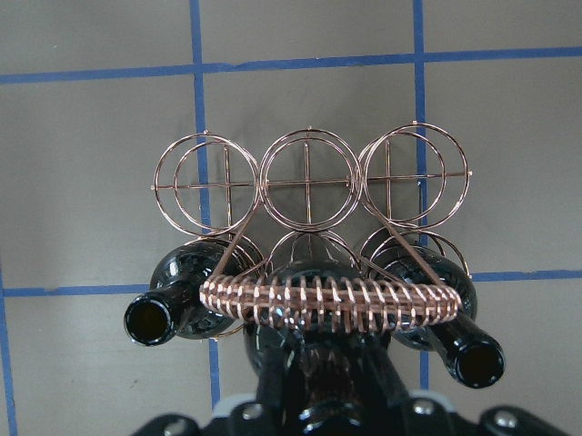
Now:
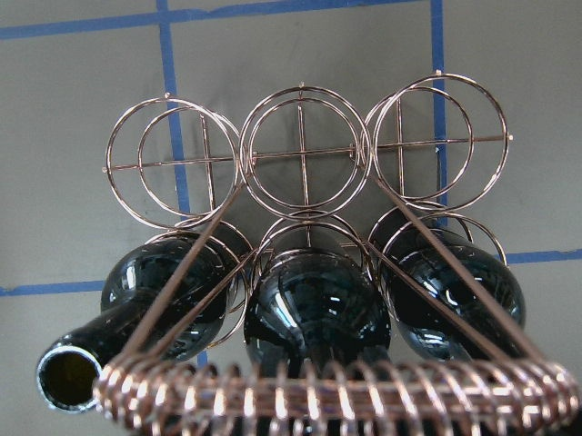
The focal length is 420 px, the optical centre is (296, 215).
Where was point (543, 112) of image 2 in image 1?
[506, 155]
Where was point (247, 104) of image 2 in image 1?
[262, 140]
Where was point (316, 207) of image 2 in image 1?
[317, 225]
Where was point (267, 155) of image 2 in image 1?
[278, 183]
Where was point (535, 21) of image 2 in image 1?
[498, 82]
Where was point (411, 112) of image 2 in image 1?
[398, 152]
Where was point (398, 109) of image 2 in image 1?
[387, 149]
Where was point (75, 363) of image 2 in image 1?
[152, 311]
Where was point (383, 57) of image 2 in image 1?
[375, 107]
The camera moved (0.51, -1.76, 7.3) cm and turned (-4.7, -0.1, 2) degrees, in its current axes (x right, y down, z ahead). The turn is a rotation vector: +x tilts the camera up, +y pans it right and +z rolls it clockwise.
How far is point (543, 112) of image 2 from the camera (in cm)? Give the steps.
Match in image 1: (506, 155)
Lens distortion: small
With the camera's turn undone = (506, 155) rotated by (4.7, 0.1, -2) degrees = (507, 112)
Shift in x = 507 - 543 = -36 px
Pixels from centre = 507 - 296 = 211 px
Depth = (focal length × move right - pixels from centre × move ahead) / shift = (420 × 0.51 - 211 × 7.3) / (-36) = (214.2 - 1540.3) / (-36) = -1326.1 / (-36) = 36.8 cm
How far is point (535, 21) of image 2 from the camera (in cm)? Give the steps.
Match in image 1: (498, 82)
Lens distortion: small
With the camera's turn undone = (498, 82) rotated by (4.7, 0.1, -2) degrees = (500, 36)
Shift in x = 500 - 535 = -35 px
Pixels from centre = 500 - 296 = 204 px
Depth = (focal length × move right - pixels from centre × move ahead) / shift = (420 × 0.51 - 204 × 7.3) / (-35) = (214.2 - 1489.2) / (-35) = -1275 / (-35) = 36.4 cm
